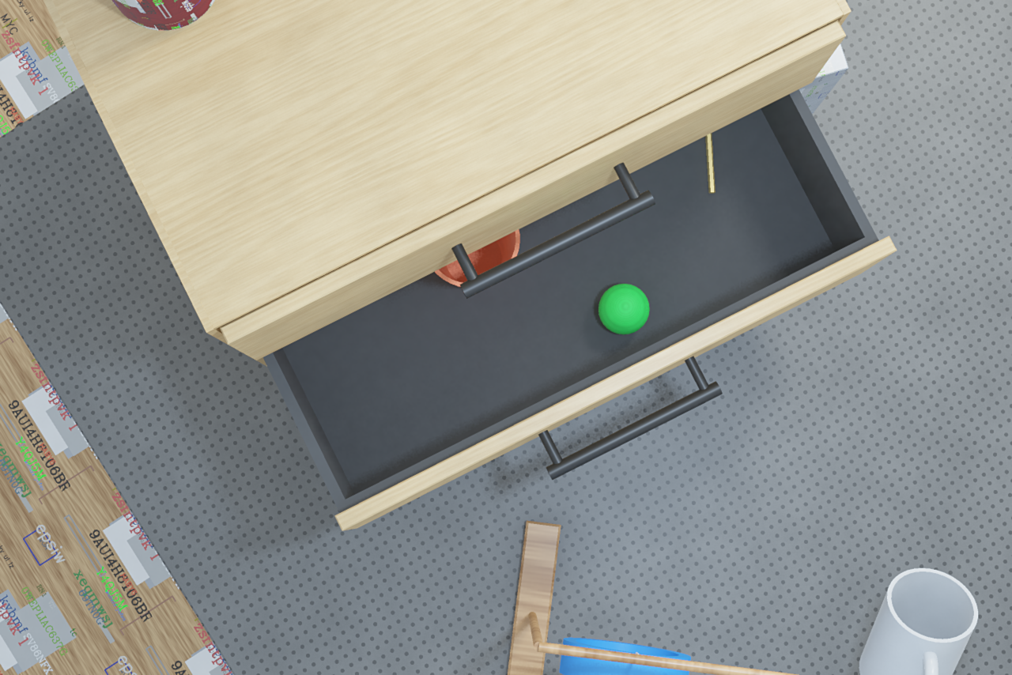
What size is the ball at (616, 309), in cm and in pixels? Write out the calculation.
Physical span ~ 3.9 cm
Edges: (598, 309), (648, 309)
Apparent span = 648 - 598 = 50 px
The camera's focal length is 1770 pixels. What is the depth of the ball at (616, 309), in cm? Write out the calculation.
Distance from the camera = focal length * physical span / apparent span = 1770 * 3.9 / 50 = 138.1 cm
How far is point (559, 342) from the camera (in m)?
1.40
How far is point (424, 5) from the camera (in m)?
1.14
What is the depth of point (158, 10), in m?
1.09
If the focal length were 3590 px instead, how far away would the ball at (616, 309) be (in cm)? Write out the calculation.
Distance from the camera = focal length * physical span / apparent span = 3590 * 3.9 / 50 = 280.0 cm
